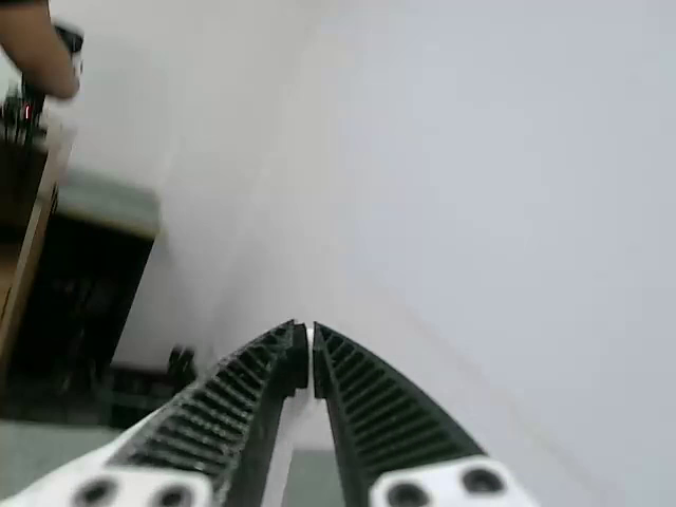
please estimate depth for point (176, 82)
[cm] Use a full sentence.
The depth of point (176, 82) is 132.1 cm.

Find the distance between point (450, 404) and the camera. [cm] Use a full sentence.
Point (450, 404) is at a depth of 61.6 cm.

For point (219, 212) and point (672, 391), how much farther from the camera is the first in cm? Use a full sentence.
Point (219, 212) sits deeper in the scene than point (672, 391), by 103.1 cm.

